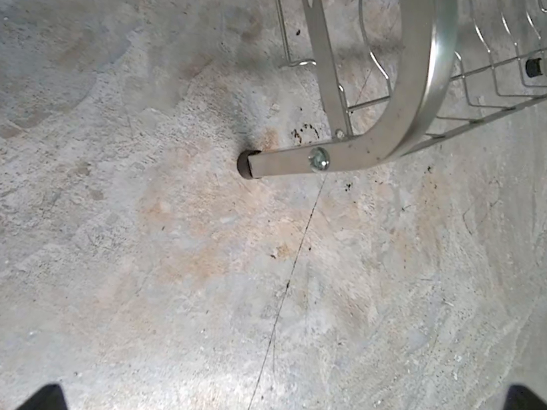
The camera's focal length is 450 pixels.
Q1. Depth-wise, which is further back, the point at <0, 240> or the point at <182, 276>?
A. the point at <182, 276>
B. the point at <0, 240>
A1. A. the point at <182, 276>

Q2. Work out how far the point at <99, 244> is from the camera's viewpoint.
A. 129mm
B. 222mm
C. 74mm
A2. B. 222mm

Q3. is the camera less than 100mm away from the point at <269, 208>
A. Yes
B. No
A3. B. No

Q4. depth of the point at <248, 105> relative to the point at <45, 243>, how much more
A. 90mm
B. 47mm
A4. B. 47mm

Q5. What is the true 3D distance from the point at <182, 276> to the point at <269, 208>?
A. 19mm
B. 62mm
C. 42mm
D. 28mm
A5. B. 62mm

